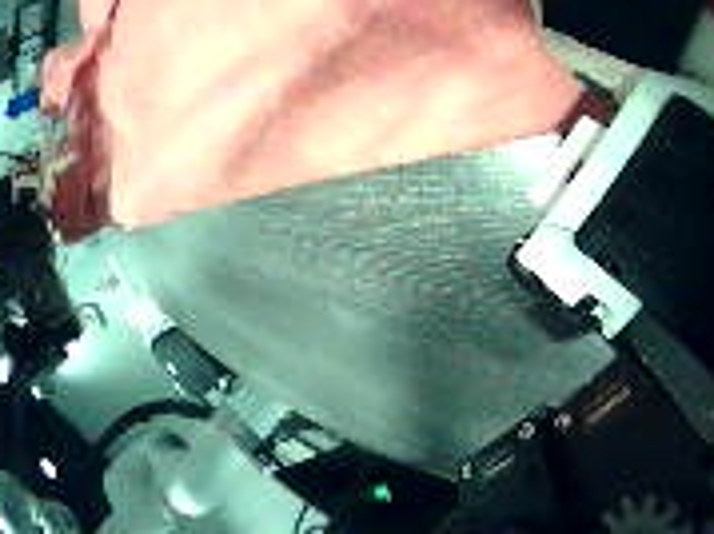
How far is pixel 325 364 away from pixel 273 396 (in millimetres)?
218

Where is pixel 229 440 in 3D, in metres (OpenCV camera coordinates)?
(-0.232, 0.294, 0.478)

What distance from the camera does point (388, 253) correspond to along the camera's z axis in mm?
119

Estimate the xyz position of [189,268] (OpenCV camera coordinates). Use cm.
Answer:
(-17.2, 0.4, 29.9)

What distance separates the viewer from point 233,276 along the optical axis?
0.23m

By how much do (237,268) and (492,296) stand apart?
0.588 feet

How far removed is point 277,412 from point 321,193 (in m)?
0.53

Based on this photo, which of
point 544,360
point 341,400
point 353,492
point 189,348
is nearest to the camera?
point 544,360

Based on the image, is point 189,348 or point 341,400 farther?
point 189,348

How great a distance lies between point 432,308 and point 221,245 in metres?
0.16

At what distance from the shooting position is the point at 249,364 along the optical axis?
0.36 meters

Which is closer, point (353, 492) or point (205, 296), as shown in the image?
point (205, 296)

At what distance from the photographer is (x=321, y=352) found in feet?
0.69

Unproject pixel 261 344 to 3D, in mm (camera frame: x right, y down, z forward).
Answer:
(-90, 72, 281)

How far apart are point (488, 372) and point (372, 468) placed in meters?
0.58

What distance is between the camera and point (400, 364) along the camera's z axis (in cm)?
16.1

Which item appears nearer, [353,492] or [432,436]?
[432,436]

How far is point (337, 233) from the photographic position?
0.13 metres

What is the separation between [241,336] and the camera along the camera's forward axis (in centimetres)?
30.9

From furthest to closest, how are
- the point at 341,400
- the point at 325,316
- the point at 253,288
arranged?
the point at 341,400 > the point at 253,288 > the point at 325,316

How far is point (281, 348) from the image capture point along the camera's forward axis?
0.26 m

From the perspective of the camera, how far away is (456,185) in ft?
0.28

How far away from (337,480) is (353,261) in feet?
1.91
